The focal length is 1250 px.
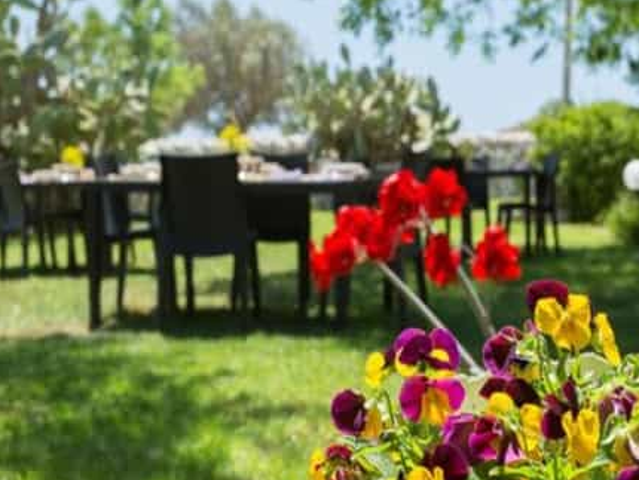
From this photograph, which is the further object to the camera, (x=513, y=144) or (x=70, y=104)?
(x=513, y=144)

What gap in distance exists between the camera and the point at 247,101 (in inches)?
1690

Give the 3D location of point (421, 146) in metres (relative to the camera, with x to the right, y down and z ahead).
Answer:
(1.47, -1.35, 18.18)

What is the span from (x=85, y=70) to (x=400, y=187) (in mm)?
14295

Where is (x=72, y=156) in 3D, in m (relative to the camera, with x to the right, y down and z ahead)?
(-1.76, -0.59, 8.85)

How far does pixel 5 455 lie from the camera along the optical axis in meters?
4.02

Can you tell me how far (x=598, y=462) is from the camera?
957mm

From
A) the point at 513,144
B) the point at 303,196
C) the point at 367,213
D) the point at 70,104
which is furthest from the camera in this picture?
the point at 513,144

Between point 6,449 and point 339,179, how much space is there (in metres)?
2.97

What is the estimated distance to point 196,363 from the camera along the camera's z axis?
5.72m

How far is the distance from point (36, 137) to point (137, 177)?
8294 mm

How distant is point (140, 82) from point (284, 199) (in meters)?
9.55

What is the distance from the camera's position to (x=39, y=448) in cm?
410

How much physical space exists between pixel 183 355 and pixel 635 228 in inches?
318

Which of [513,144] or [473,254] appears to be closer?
[473,254]

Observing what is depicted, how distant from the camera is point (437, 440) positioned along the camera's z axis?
3.47 feet

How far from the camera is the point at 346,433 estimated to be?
111 cm

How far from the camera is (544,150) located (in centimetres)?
1682

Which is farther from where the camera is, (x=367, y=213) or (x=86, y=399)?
(x=86, y=399)

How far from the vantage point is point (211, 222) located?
263 inches

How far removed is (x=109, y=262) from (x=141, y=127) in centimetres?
659

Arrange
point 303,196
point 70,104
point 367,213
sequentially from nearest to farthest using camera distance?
1. point 367,213
2. point 303,196
3. point 70,104

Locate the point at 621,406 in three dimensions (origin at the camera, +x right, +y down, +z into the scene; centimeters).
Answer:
(25, 14, 105)
